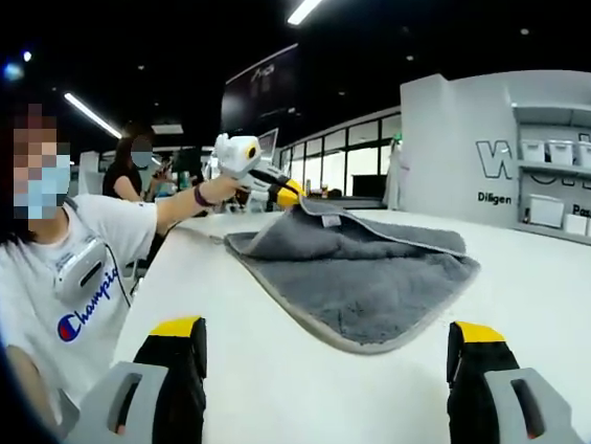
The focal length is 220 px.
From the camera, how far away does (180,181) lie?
9.509ft

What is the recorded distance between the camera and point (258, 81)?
0.907 meters

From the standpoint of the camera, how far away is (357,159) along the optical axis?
4562 mm

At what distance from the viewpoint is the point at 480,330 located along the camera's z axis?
0.212 ft

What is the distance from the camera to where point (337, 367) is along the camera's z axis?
118mm

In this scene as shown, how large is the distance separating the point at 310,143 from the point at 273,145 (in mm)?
5357

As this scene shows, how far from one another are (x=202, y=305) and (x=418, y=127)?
3.241m

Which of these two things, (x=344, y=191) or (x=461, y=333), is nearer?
(x=461, y=333)

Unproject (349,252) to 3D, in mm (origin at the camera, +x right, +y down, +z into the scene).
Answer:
(82, 47, 328)

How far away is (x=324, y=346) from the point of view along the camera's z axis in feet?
0.462

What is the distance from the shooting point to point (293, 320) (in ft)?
0.578

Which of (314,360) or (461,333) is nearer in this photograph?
(461,333)

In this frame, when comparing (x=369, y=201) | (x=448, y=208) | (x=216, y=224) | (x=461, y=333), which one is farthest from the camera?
(x=369, y=201)

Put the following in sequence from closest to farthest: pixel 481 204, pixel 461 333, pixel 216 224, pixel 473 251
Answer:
pixel 461 333 < pixel 473 251 < pixel 216 224 < pixel 481 204

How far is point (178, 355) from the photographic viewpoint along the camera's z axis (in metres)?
0.071

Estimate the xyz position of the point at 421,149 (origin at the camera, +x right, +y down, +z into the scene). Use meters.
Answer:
(1.675, -1.005, 2.537)

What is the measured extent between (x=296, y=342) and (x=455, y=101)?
3265mm

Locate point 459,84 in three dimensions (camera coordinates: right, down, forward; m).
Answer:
(2.106, -1.878, 1.902)

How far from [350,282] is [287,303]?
3.33 inches

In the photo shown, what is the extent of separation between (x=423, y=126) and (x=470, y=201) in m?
1.210

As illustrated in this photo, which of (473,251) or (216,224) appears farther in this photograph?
(216,224)

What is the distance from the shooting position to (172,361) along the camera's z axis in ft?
0.225

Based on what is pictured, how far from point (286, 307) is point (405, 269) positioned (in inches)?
6.81
